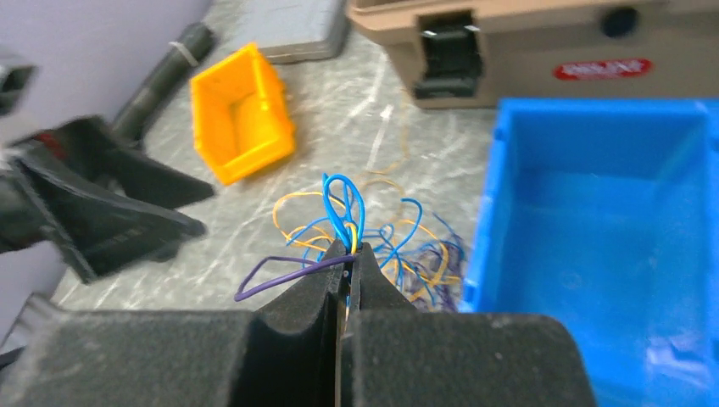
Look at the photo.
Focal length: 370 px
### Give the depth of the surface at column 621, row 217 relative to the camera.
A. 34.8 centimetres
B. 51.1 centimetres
A

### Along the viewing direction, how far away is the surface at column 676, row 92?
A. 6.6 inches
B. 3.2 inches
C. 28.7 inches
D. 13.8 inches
D

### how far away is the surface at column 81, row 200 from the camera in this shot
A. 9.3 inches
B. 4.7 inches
A

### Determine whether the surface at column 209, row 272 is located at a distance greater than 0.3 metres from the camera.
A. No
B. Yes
B

